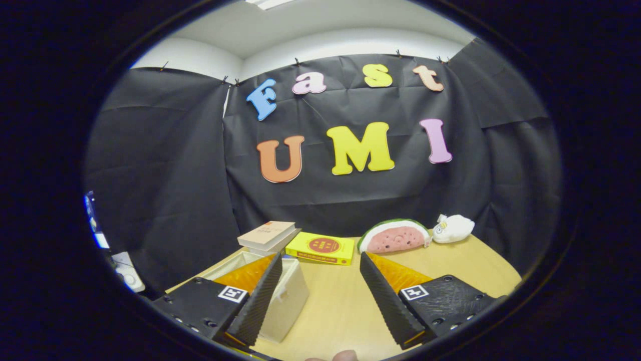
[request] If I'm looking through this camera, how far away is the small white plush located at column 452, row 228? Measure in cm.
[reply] 46.0 cm
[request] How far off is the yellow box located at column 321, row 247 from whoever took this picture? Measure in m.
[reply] 0.572 m
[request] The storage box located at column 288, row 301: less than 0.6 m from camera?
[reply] yes
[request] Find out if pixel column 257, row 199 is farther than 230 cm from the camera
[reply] no
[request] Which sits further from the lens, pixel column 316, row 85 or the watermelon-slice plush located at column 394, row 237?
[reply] pixel column 316, row 85
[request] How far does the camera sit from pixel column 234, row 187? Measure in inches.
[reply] 40.3 in
